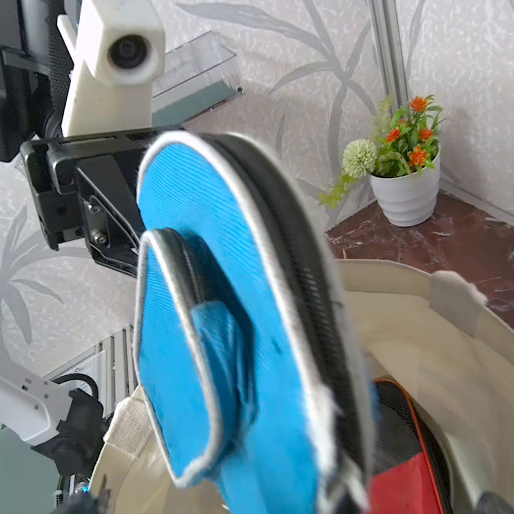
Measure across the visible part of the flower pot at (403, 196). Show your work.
True span ≈ 10.4 cm
Edges: (379, 204), (438, 187)
Span in pixels = √((438 - 379)² + (204 - 187)²) = 61 px
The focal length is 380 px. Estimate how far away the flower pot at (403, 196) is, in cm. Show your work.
Depth = focal length · true span / span in pixels = 380 · 10.4 / 61 = 64.8 cm
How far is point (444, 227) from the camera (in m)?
0.690
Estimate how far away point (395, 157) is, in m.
0.646
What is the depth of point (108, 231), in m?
0.228
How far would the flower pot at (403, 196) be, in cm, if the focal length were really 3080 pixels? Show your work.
Depth = focal length · true span / span in pixels = 3080 · 10.4 / 61 = 525.1 cm
